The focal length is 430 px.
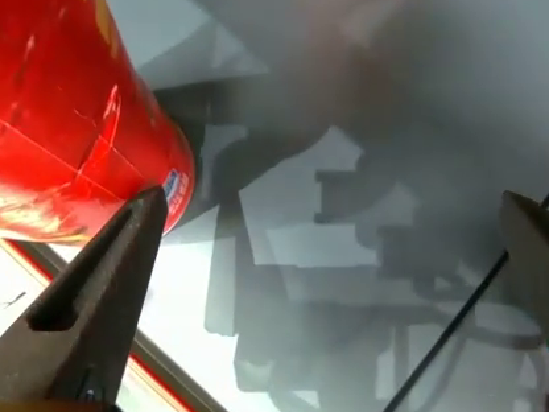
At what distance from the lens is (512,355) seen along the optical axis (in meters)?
0.192

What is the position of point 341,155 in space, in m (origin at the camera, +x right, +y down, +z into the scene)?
(0.033, -0.025, 0.212)

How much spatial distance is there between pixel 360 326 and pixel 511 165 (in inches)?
4.49

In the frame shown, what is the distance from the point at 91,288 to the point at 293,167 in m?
0.136

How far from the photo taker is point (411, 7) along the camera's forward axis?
0.233 meters

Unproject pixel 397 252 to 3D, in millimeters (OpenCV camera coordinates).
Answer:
(59, 22, 201)

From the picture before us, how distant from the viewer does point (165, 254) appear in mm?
197

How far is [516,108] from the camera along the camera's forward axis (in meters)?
0.221

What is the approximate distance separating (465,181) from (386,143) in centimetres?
4.4

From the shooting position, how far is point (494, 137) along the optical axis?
21.7 cm

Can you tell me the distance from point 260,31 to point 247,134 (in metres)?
0.058

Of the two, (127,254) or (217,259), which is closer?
(127,254)

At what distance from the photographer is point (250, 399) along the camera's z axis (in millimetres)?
184

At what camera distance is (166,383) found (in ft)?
0.608

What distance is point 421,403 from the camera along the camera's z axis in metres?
0.186

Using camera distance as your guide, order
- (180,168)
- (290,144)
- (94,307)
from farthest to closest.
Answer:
(290,144), (180,168), (94,307)

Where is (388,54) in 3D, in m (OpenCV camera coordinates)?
(0.061, -0.080, 0.226)

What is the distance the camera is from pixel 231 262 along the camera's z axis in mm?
197

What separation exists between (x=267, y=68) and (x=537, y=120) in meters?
0.145

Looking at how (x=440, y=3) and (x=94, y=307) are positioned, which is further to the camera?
(x=440, y=3)

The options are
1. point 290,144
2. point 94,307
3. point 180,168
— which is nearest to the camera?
point 94,307

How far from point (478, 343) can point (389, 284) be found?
1.94 inches

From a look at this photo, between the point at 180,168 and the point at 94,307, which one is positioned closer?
the point at 94,307
